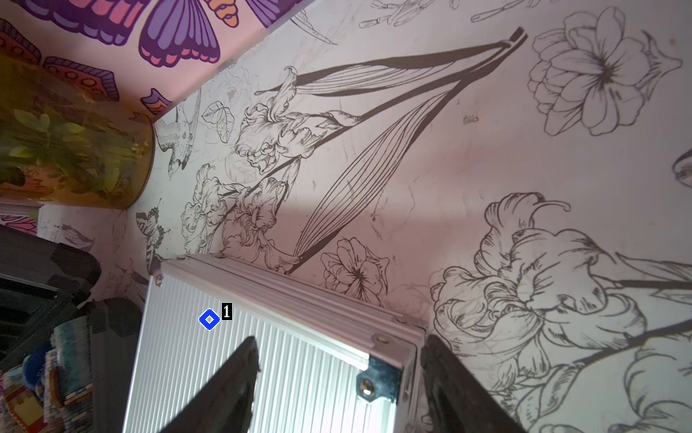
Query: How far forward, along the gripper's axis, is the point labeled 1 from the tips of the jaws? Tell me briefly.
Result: Roughly 5.4 centimetres.
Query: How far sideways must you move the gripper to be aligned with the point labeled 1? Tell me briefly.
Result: 8.9 centimetres left, more or less.
